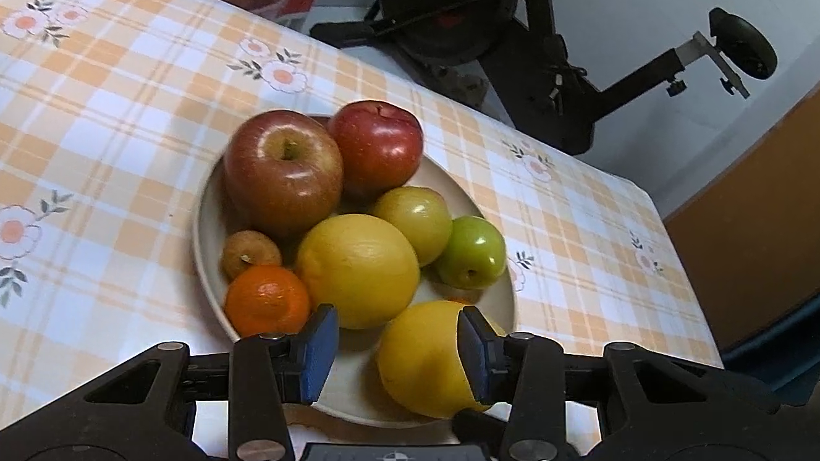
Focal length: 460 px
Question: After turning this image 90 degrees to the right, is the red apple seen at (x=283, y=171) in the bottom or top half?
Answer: top

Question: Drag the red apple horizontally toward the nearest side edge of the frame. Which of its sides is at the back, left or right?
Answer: right

